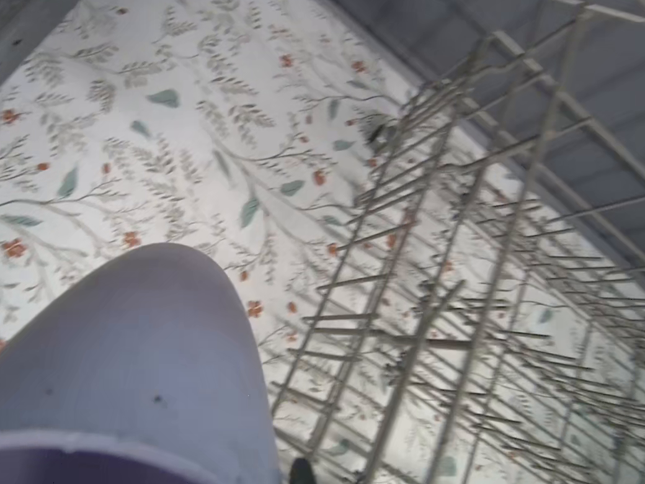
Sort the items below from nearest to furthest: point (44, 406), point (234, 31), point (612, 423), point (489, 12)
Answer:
point (44, 406) < point (234, 31) < point (489, 12) < point (612, 423)

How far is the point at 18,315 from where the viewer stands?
12.13 inches

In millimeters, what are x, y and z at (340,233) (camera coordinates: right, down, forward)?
(17, -9, 453)

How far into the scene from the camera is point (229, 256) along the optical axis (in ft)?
1.290

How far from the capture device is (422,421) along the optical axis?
45.6 centimetres

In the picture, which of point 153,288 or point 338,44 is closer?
point 153,288

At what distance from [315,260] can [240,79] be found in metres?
0.195

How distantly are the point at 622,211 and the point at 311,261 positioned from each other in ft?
1.506

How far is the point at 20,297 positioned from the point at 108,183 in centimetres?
11.3

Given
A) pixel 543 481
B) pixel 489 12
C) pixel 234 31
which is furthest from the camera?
pixel 543 481

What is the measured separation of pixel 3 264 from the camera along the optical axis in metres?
0.309

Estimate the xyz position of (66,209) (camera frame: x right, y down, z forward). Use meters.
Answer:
(-0.222, -0.026, 0.336)

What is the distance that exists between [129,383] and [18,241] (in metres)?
0.328

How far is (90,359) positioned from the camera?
73 millimetres

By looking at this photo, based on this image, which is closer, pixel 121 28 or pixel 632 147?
pixel 121 28

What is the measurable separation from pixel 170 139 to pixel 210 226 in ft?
0.286

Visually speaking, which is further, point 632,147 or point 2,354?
point 632,147

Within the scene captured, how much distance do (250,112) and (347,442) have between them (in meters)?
0.327

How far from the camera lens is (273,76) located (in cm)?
45.0

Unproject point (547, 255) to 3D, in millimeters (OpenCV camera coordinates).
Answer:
(286, 17, 575)

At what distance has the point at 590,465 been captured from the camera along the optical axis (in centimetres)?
55.2

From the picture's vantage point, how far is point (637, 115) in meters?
0.497

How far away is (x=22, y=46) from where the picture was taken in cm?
34.6
